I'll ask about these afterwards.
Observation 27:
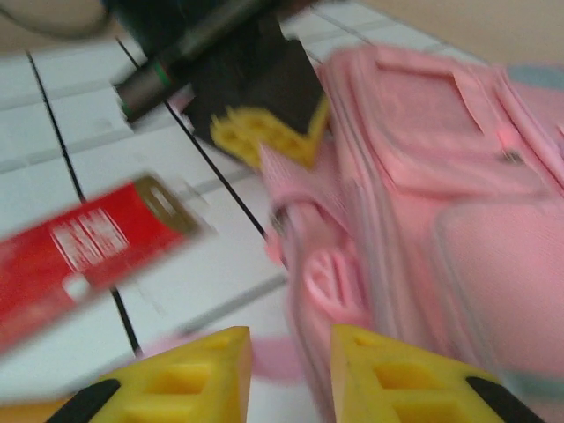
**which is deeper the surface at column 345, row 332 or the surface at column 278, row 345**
the surface at column 278, row 345

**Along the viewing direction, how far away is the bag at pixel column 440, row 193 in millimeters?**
197 millimetres

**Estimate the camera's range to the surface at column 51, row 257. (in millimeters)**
213 millimetres

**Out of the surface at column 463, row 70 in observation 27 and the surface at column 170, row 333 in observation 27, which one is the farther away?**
the surface at column 463, row 70 in observation 27

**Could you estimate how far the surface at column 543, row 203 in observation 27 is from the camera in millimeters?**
189 millimetres

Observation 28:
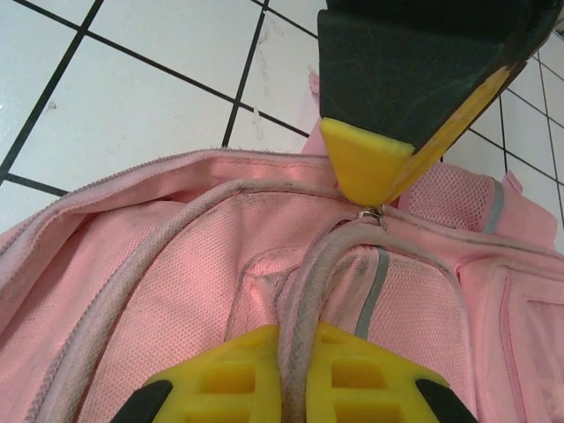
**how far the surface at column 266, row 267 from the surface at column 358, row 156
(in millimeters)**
49 millimetres

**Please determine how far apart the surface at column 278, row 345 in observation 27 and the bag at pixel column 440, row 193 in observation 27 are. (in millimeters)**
125 millimetres

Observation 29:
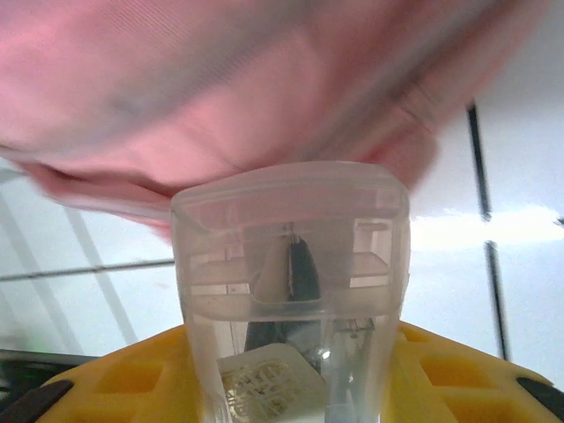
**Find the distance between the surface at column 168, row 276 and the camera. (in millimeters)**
272 millimetres

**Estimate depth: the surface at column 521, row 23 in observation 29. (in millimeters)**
139 millimetres

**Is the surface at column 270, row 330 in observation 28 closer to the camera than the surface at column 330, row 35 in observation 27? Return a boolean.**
true

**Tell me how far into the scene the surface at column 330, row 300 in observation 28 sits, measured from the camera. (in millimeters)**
113 millimetres

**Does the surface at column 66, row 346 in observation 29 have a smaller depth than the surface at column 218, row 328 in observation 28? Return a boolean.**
false

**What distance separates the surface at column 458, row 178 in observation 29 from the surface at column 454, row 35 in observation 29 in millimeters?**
63 millimetres

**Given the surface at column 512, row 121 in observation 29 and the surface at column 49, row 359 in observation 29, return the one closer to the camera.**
the surface at column 512, row 121 in observation 29

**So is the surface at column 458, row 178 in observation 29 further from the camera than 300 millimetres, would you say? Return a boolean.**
false

